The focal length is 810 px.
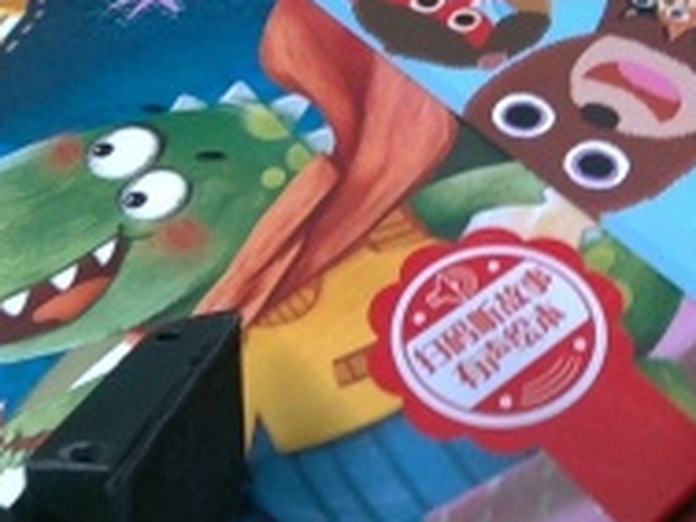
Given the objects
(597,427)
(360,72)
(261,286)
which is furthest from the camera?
(360,72)

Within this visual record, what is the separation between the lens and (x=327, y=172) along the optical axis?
137 millimetres

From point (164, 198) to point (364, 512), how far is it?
68mm

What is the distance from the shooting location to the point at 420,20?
0.174m

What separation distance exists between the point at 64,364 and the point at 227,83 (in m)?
0.075

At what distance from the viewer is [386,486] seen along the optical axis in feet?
0.302

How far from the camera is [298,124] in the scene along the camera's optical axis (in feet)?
0.490

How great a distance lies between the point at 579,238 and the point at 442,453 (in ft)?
0.140

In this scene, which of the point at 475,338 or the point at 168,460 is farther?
the point at 475,338

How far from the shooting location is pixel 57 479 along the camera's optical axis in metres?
0.064

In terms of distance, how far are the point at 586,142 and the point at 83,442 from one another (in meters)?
0.108

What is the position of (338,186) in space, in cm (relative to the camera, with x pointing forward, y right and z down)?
(13.4, -0.1, -1.2)

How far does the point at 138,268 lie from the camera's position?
12.2cm

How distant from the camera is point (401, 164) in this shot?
137 mm

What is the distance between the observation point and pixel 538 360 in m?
0.099

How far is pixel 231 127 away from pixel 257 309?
0.161 ft

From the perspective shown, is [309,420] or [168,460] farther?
[309,420]

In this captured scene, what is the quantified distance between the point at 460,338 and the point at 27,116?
0.101 m

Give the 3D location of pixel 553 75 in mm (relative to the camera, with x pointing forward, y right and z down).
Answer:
(158, 41, -36)

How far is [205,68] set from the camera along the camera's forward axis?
0.548 feet

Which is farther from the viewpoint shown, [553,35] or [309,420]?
[553,35]

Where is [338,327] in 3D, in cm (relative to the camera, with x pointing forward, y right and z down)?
(10.8, -0.1, 0.9)

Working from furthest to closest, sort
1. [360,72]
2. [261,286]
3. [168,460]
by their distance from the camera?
[360,72] → [261,286] → [168,460]
